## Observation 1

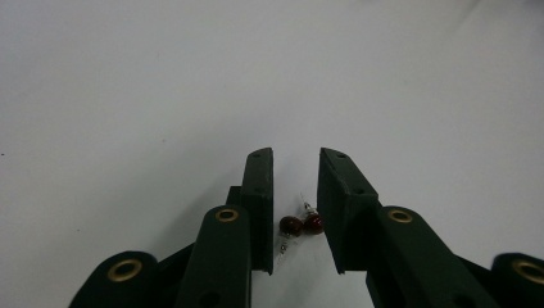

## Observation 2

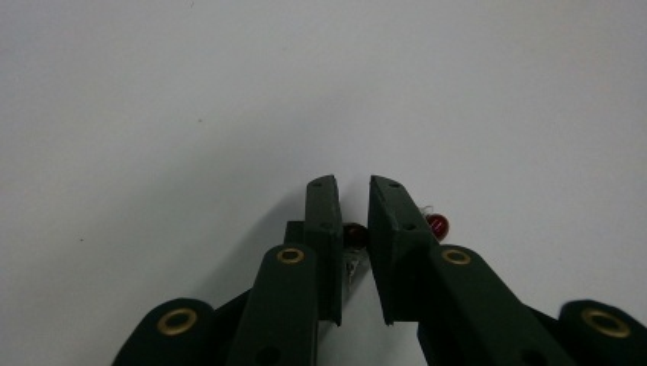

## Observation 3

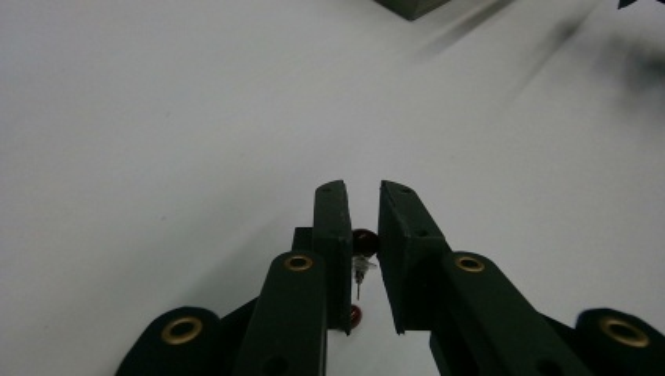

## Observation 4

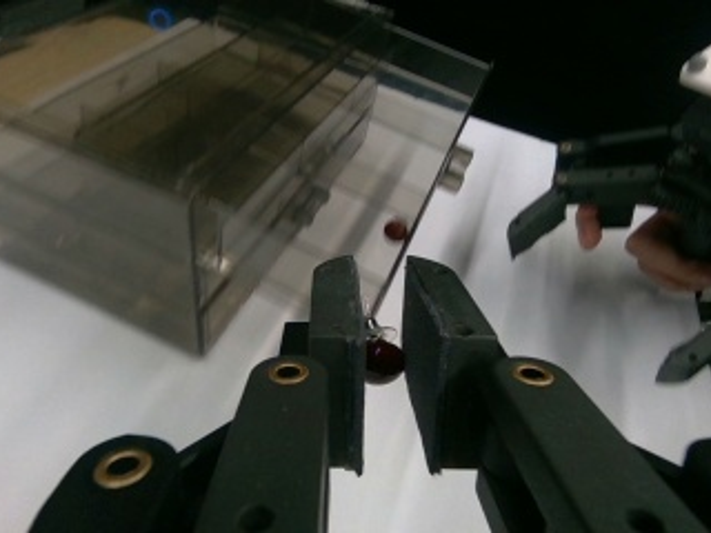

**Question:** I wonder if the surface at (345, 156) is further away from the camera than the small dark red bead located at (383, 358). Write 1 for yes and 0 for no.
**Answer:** 1

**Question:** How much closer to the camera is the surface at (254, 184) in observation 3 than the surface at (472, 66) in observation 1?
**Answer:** 37 mm.

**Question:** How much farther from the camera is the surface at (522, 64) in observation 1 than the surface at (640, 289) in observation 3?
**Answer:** 40 mm.

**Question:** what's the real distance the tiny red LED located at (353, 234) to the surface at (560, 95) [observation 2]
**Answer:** 137 mm.

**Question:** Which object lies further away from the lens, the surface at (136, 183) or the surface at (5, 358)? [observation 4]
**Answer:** The surface at (5, 358).

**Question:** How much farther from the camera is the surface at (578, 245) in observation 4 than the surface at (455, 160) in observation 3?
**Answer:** 144 mm.

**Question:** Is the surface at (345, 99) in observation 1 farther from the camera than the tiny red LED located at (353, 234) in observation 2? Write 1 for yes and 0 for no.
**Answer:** 1

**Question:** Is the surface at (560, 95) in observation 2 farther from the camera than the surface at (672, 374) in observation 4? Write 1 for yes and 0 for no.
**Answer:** 0

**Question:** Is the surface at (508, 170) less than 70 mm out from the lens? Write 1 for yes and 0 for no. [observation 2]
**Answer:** 0

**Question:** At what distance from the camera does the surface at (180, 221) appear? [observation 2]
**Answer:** 115 mm.

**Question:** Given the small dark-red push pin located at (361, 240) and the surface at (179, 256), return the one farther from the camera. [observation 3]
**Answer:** The surface at (179, 256).

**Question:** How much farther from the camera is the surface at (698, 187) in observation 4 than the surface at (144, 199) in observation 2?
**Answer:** 118 mm.

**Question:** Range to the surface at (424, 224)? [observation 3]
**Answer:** 80 mm.

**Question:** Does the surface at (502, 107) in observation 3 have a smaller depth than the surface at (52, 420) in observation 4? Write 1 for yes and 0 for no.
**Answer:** 0

